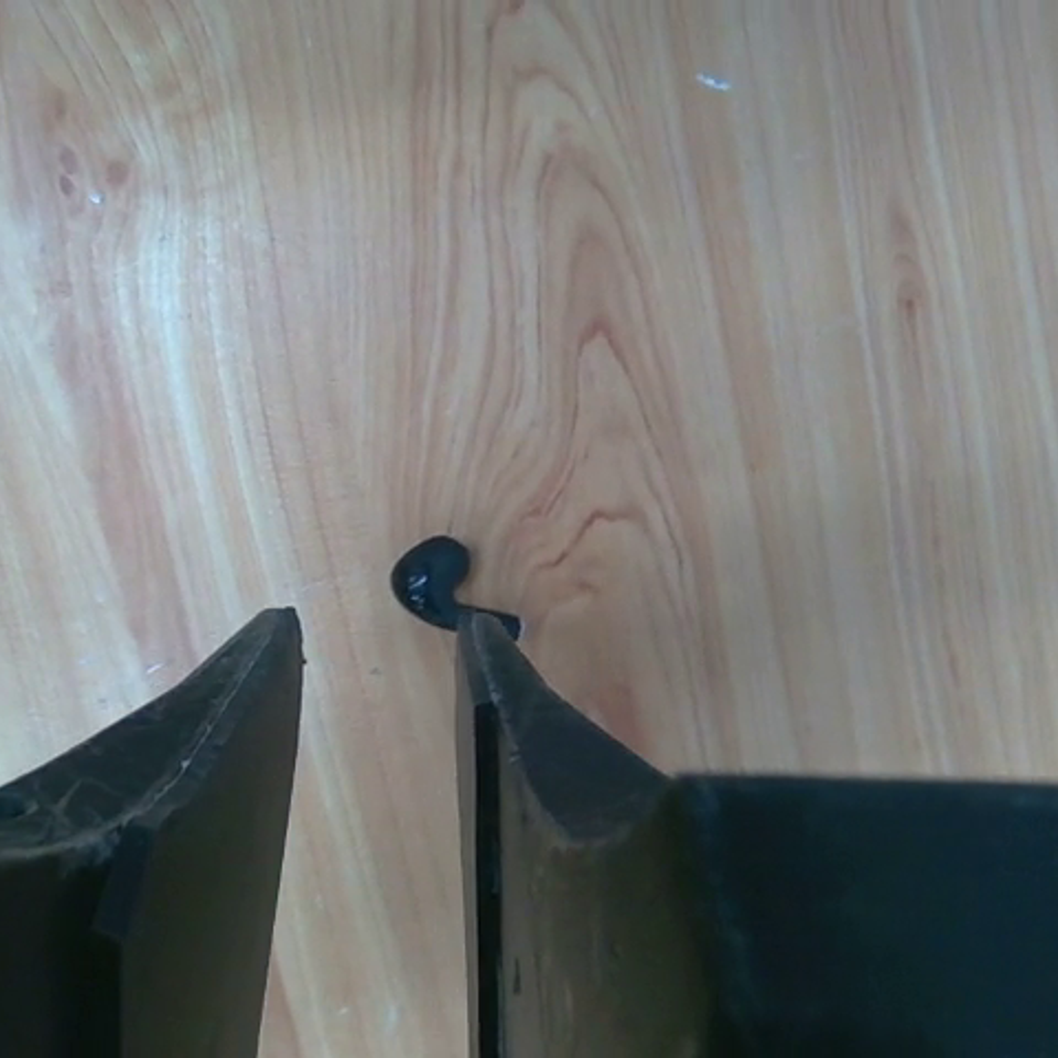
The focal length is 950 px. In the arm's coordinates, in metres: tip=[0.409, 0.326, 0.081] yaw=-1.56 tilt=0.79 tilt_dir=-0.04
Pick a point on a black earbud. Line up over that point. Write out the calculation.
Black earbud: at (430, 580)
Going straight down, the gripper lands at: (370, 580)
Error right in the image ≈ 0.013 m
Error up in the image ≈ 0.000 m
Image right, in the arm's axes = (cos(yaw), sin(yaw)) = (cos(-1.56), sin(-1.56)) = (0.011, -1.000)
Image up, in the arm's axes = (-sin(yaw), cos(yaw)) = (1.000, 0.011)
Move = error right × image right + error up × image up = 0.013 × (0.011, -1.000) + 0.000 × (1.000, 0.011) = (0.000, -0.013) m
New position = tip + move = (0.409, 0.326) + (0.000, -0.013) = (0.409, 0.313) m
Distance to move = √(0.000² + (-0.013)²) = 0.013 m
Lined up before the move (within 0.02 m)? 0.013 < 0.02, so yes
